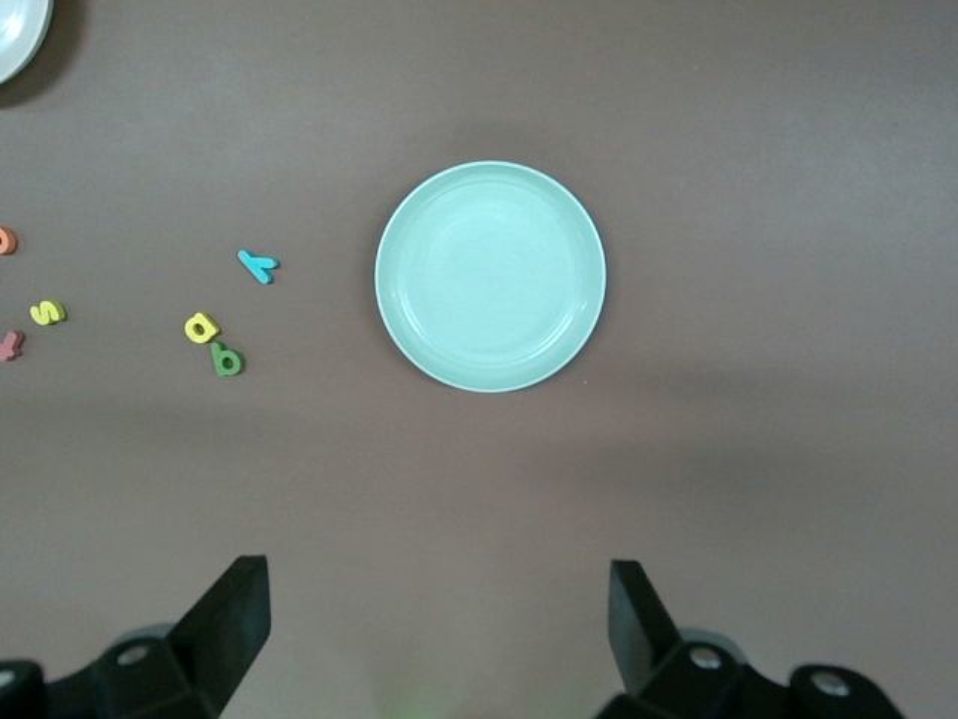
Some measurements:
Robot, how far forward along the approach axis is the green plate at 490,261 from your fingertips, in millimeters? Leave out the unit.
365
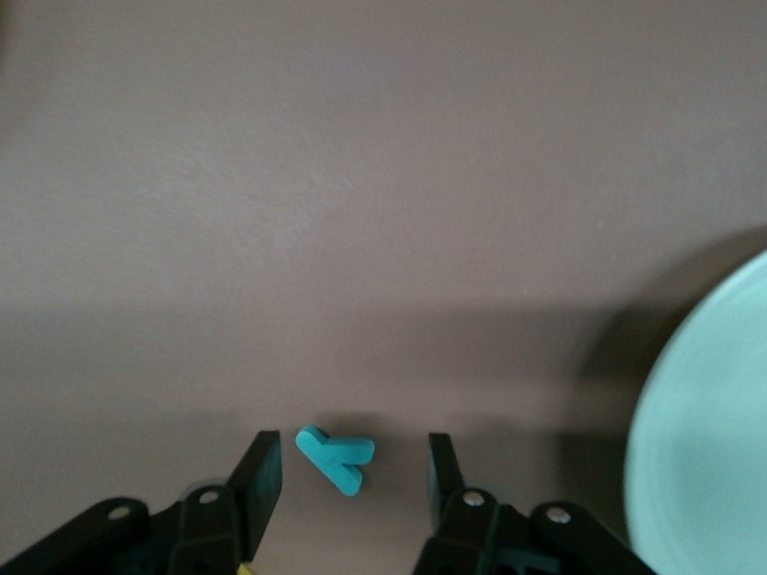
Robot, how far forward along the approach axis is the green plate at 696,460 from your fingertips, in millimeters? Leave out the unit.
14
